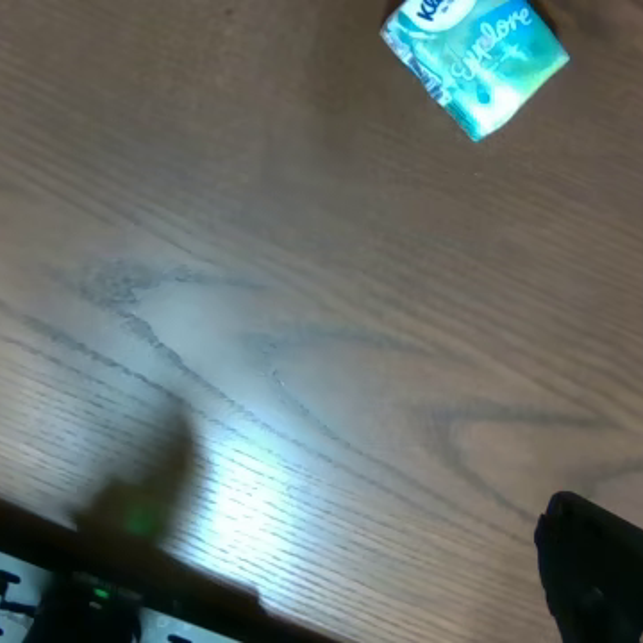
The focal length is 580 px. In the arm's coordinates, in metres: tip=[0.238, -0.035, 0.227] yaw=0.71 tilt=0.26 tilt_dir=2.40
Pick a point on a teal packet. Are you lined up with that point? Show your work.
Teal packet: at (475, 65)
Spot straight below the gripper: (263, 298)
Offset right in the image ≈ 0.099 m
Offset up in the image ≈ 0.118 m
Image right, in the arm's axes = (cos(yaw), sin(yaw)) = (cos(0.71), sin(0.71)) = (0.758, 0.652)
Image up, in the arm's axes = (-sin(yaw), cos(yaw)) = (-0.652, 0.758)
Move = offset right · image right + offset up · image up = 0.099 · (0.758, 0.652) + 0.118 · (-0.652, 0.758) = (-0.002, 0.154) m
Goal = tip + move = (0.238, -0.035) + (-0.002, 0.154) = (0.236, 0.119) m
Distance to move = √((-0.002)² + 0.154²) = 0.154 m
Lined up (within 0.02 m)? 0.154 ≥ 0.02, so no
